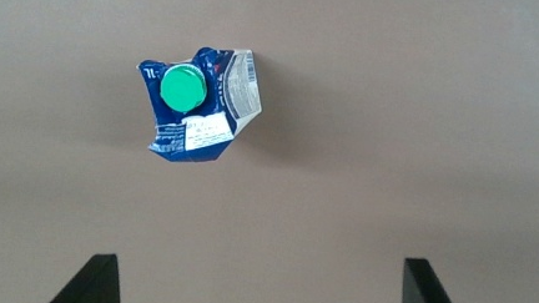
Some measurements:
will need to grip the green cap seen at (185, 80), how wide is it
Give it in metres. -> 0.033 m.
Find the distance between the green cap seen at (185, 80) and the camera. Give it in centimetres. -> 34.5 cm.
